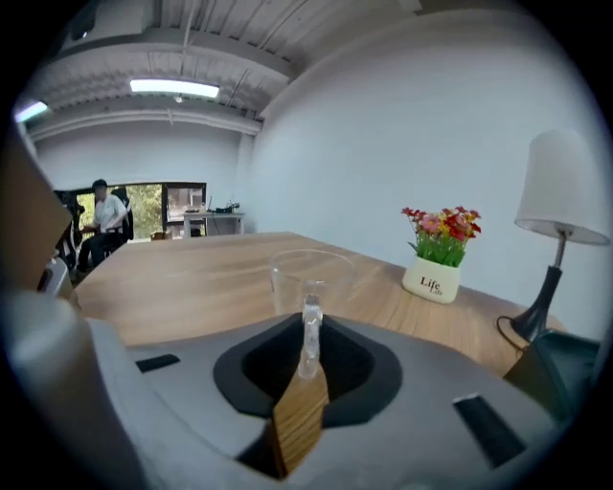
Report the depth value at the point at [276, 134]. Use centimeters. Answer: The depth is 182.9 centimeters.
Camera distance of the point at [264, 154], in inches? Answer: 83.5 inches.
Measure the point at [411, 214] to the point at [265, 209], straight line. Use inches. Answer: roughly 81.6 inches
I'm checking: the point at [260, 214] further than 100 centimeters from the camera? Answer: yes
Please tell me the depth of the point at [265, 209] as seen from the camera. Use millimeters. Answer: About 2123 millimeters.
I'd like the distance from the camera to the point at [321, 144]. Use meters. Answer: 1.213 meters.
